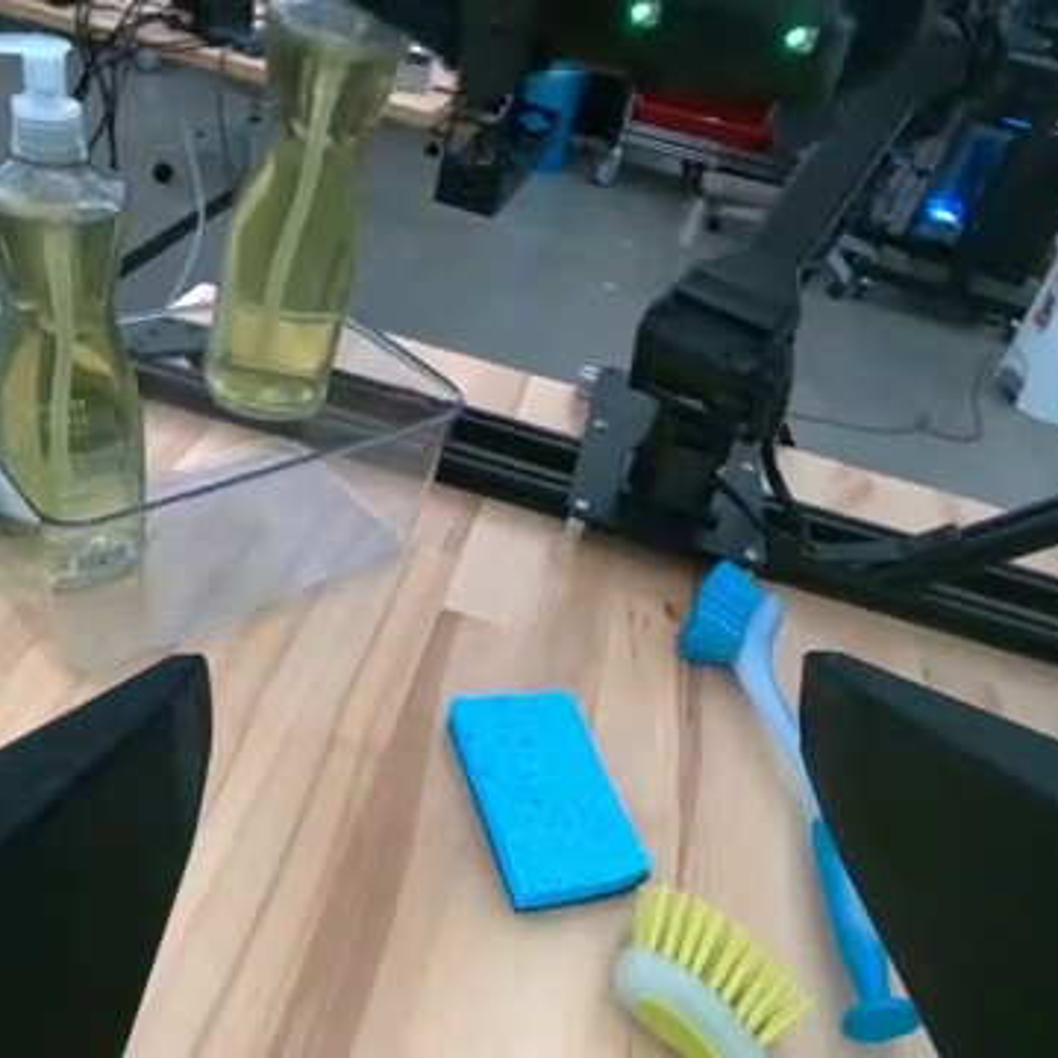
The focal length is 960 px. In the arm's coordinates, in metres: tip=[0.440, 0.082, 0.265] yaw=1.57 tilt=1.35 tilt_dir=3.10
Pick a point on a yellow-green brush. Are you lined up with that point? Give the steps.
Yellow-green brush: pixel (703, 988)
Going straight down, the gripper lands: below the picture
Gap right in the picture ≈ 0.131 m
Gap up in the picture ≈ 0.117 m
Picture right, in the arm's axes = (cos(yaw), sin(yaw)) = (cos(1.57), sin(1.57)) = (0.001, 1.000)
Picture up, in the arm's axes = (-sin(yaw), cos(yaw)) = (-1.000, 0.001)
Move = gap right × picture right + gap up × picture up = 0.131 × (0.001, 1.000) + 0.117 × (-1.000, 0.001) = (-0.117, 0.131) m
New position = tip + move = (0.440, 0.082) + (-0.117, 0.131) = (0.323, 0.213) m
Distance to move = √((-0.117)² + 0.131²) = 0.176 m
Lined up (within 0.02 m)? 0.176 ≥ 0.02, so no
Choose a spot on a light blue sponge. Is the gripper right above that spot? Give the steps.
Light blue sponge: pixel (559, 833)
Going straight down, the gripper lands: below the picture
Gap right in the picture ≈ 0.088 m
Gap up in the picture ≈ 0.189 m
Picture right, in the arm's axes = (cos(yaw), sin(yaw)) = (cos(1.57), sin(1.57)) = (0.001, 1.000)
Picture up, in the arm's axes = (-sin(yaw), cos(yaw)) = (-1.000, 0.001)
Move = gap right × picture right + gap up × picture up = 0.088 × (0.001, 1.000) + 0.189 × (-1.000, 0.001) = (-0.189, 0.088) m
New position = tip + move = (0.440, 0.082) + (-0.189, 0.088) = (0.251, 0.170) m
Distance to move = √((-0.189)² + 0.088²) = 0.208 m
Lined up (within 0.02 m)? 0.208 ≥ 0.02, so no
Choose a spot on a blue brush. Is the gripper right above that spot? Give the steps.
Blue brush: pixel (730, 633)
Going straight down, the gripper lands: below the picture
Gap right in the picture ≈ 0.195 m
Gap up in the picture ≈ 0.325 m
Picture right, in the arm's axes = (cos(yaw), sin(yaw)) = (cos(1.57), sin(1.57)) = (0.001, 1.000)
Picture up, in the arm's axes = (-sin(yaw), cos(yaw)) = (-1.000, 0.001)
Move = gap right × picture right + gap up × picture up = 0.195 × (0.001, 1.000) + 0.325 × (-1.000, 0.001) = (-0.325, 0.195) m
New position = tip + move = (0.440, 0.082) + (-0.325, 0.195) = (0.115, 0.277) m
Distance to move = √((-0.325)² + 0.195²) = 0.379 m
Lined up (within 0.02 m)? 0.379 ≥ 0.02, so no
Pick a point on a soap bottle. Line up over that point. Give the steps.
Soap bottle: pixel (333, 48)
Going straight down, the gripper lands: below the picture
Gap right in the picture ≈ -0.055 m
Gap up in the picture ≈ 0.364 m
Picture right, in the arm's axes = (cos(yaw), sin(yaw)) = (cos(1.57), sin(1.57)) = (0.001, 1.000)
Picture up, in the arm's axes = (-sin(yaw), cos(yaw)) = (-1.000, 0.001)
Move = gap right × picture right + gap up × picture up = -0.055 × (0.001, 1.000) + 0.364 × (-1.000, 0.001) = (-0.364, -0.055) m
New position = tip + move = (0.440, 0.082) + (-0.364, -0.055) = (0.076, 0.027) m
Distance to move = √((-0.364)² + (-0.055)²) = 0.368 m
Lined up before the move (within 0.02 m)? 0.368 ≥ 0.02, so no
